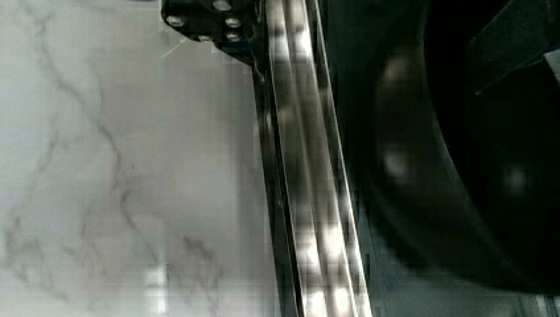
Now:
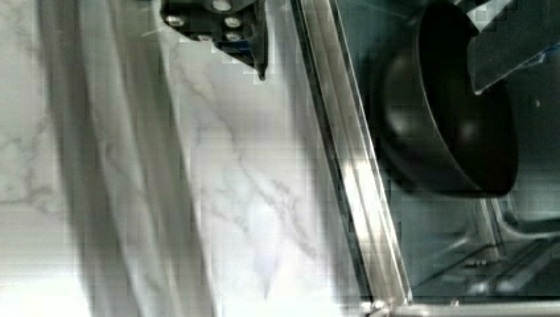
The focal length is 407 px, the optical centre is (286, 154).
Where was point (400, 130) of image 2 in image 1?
[398, 173]
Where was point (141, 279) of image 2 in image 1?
out of view
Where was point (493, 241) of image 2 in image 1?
out of view
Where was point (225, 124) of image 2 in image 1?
[108, 143]
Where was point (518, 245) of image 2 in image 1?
out of view
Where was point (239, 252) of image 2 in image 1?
out of view
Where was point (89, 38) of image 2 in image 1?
out of view
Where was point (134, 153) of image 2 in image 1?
out of view
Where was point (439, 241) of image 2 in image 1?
out of view
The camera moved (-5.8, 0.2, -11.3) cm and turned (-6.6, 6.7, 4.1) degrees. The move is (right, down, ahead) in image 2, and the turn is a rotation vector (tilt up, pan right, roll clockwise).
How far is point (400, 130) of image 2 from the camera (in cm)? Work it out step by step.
Same point in image 1: (398, 173)
Lens distortion: small
Corrected for the turn = (398, 173) rotated by (6.6, -6.7, -4.1) degrees = (348, 120)
Parallax in x = 348 - 400 = -52 px
Pixels from centre = 348 - 286 = 62 px
Depth = (focal length × move right - pixels from centre × move ahead) / parallax = (407 × (-5.8) - 62 × (-11.3)) / (-52) = (-2360.6 - (-700.6)) / (-52) = -1660 / (-52) = 31.9 cm
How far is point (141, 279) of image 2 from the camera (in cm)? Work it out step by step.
Same point in image 1: out of view, so can't triangulate
Depth ≈ 22.1 cm
